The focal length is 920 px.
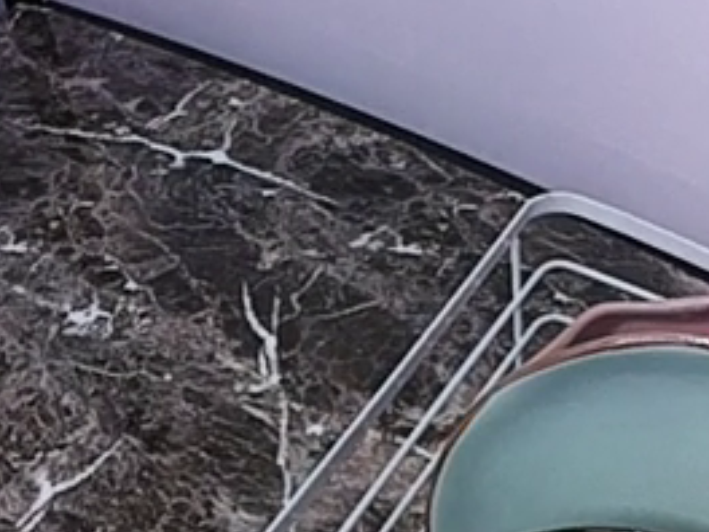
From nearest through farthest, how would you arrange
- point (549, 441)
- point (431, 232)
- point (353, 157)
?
point (549, 441) < point (431, 232) < point (353, 157)

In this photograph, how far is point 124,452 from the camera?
44.7 centimetres

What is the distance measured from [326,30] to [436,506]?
451 millimetres

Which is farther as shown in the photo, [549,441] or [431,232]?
[431,232]

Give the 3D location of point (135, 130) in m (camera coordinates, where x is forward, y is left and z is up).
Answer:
(0.657, 0.158, 0.101)

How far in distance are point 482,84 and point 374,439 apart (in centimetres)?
27.1

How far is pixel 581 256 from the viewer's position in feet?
1.783

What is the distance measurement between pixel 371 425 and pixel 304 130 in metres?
0.262

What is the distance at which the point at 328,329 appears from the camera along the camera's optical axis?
0.504 m

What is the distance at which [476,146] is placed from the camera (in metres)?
0.640

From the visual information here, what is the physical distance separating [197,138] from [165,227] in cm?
9.6

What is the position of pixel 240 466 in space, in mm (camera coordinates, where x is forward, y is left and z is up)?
(439, 56, -97)

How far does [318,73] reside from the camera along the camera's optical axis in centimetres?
70.3

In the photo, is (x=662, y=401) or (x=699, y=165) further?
(x=699, y=165)

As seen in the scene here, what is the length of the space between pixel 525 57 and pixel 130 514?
36.2 centimetres

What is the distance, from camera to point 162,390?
0.476 m

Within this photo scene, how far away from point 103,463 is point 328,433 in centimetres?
11.5

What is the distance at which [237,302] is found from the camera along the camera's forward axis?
522 millimetres

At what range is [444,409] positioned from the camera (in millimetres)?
462

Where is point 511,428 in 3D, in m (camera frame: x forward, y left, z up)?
(0.277, -0.048, -0.050)

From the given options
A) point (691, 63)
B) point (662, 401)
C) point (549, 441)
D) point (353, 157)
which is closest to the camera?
point (662, 401)

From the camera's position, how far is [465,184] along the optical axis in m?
0.594
